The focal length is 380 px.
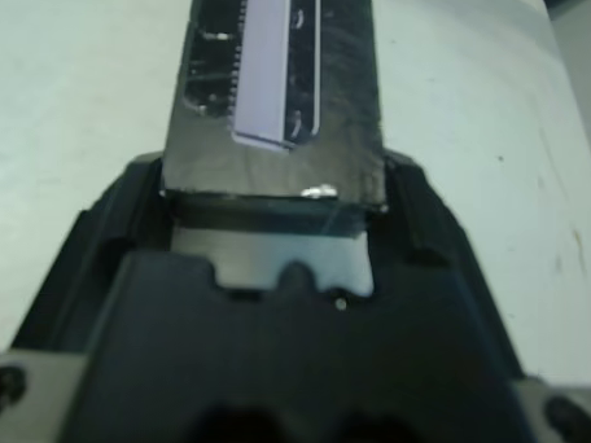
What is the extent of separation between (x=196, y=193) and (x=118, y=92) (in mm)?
78

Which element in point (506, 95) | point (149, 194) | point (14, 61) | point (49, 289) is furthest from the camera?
point (506, 95)

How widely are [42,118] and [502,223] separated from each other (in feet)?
0.71

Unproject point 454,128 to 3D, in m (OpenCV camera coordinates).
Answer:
(0.093, -0.055, 0.227)

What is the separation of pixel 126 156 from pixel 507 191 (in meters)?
0.20

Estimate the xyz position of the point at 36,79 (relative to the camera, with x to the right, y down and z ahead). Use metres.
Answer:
(-0.090, -0.049, 0.123)

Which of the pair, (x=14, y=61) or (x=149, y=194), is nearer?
(x=149, y=194)

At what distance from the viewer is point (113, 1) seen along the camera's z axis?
5.87 inches

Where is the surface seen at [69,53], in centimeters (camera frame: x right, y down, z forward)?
(-8.4, -6.2, 13.2)

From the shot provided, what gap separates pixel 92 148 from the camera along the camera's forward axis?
0.13m

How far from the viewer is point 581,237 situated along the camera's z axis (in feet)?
0.76

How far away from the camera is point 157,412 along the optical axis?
0.04 m

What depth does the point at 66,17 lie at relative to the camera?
5.36 inches

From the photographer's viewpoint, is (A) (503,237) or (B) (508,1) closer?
(A) (503,237)

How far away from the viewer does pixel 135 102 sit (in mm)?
139

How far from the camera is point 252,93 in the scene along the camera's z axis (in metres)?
0.10

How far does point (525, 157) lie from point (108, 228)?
0.25 meters

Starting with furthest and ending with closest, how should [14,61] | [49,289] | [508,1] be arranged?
[508,1] → [14,61] → [49,289]

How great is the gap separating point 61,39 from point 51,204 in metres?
0.07

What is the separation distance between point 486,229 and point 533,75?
0.16 metres

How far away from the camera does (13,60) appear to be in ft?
0.40

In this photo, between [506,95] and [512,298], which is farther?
[506,95]

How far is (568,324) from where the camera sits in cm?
20.0
